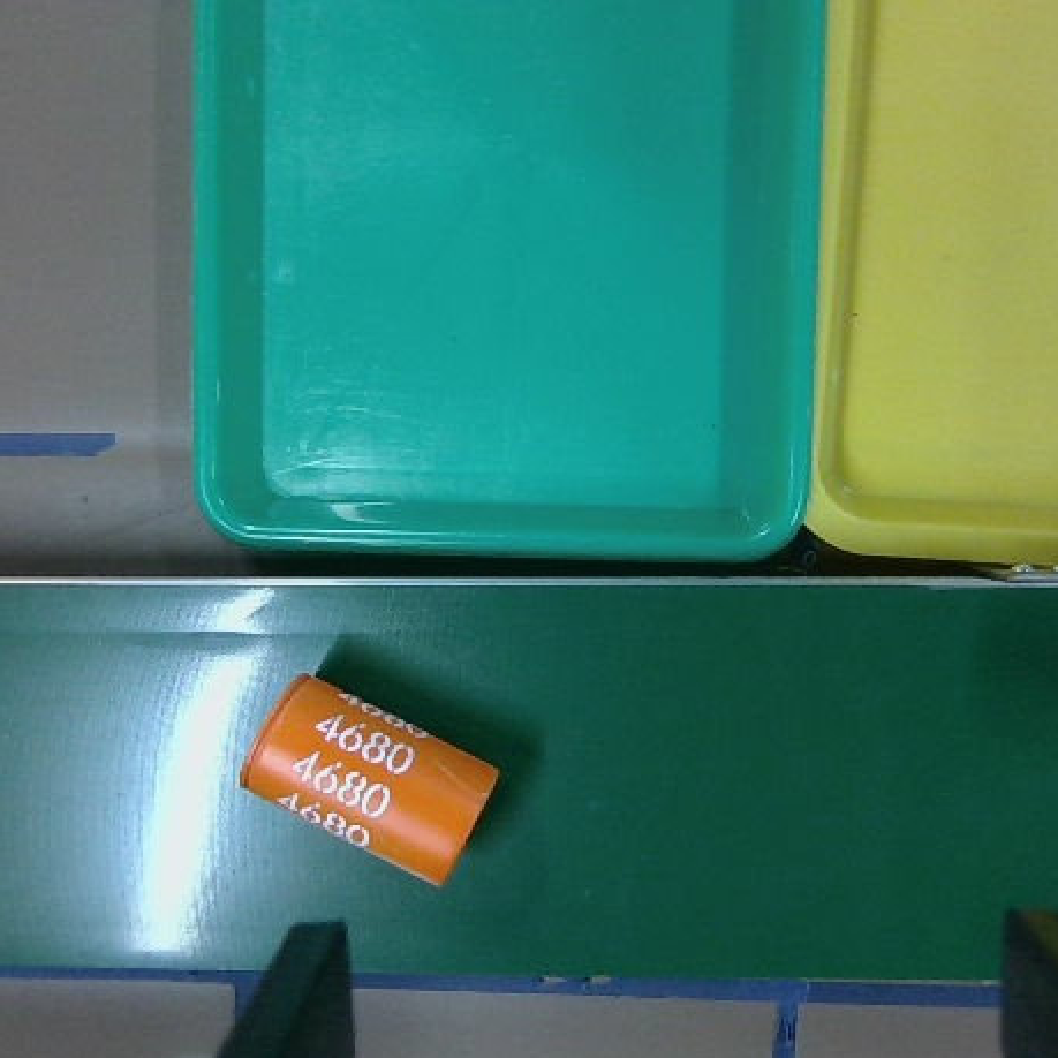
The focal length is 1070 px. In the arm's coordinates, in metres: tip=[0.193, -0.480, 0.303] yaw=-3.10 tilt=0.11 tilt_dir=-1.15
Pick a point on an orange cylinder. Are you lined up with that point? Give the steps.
Orange cylinder: pixel (346, 766)
Spot straight below the gripper: (651, 701)
Gap right in the image ≈ -0.107 m
Gap up in the image ≈ -0.018 m
Image right, in the arm's axes = (cos(yaw), sin(yaw)) = (cos(-3.10), sin(-3.10)) = (-0.999, -0.042)
Image up, in the arm's axes = (-sin(yaw), cos(yaw)) = (0.042, -0.999)
Move = gap right × image right + gap up × image up = -0.107 × (-0.999, -0.042) + (-0.018) × (0.042, -0.999) = (0.106, 0.022) m
Target = tip + move = (0.193, -0.480) + (0.106, 0.022) = (0.299, -0.458) m
Length of the move = √(0.106² + 0.022²) = 0.108 m
Lined up (within 0.02 m)? 0.108 ≥ 0.02, so no
